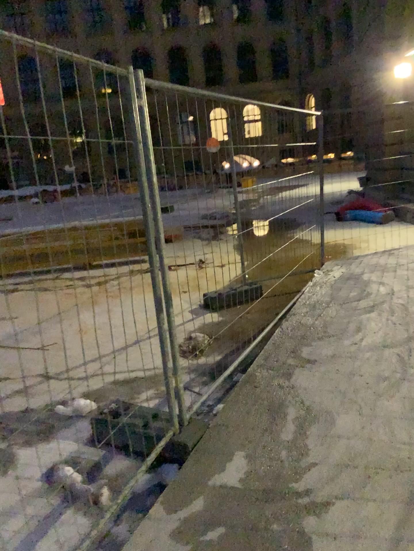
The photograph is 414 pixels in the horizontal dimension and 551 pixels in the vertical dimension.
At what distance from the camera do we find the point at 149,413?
2664mm

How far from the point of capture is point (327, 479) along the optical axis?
6.70 ft

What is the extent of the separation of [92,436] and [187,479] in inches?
28.8

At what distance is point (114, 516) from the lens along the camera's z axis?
199 cm

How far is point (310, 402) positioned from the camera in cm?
264

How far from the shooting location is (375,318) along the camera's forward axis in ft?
12.0

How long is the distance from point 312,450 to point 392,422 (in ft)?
1.52

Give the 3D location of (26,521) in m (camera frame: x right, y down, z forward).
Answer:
(-0.81, 1.13, 2.06)

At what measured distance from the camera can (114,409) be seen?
109 inches

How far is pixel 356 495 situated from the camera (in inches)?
76.3

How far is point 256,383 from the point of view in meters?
2.94

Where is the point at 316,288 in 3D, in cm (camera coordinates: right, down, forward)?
(111, 19, 457)

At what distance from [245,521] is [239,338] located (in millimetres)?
1528

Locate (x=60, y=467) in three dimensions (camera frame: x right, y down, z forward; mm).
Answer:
(-731, 993, 2301)

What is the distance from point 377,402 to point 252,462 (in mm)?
826

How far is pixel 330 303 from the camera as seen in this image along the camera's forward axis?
4133 mm
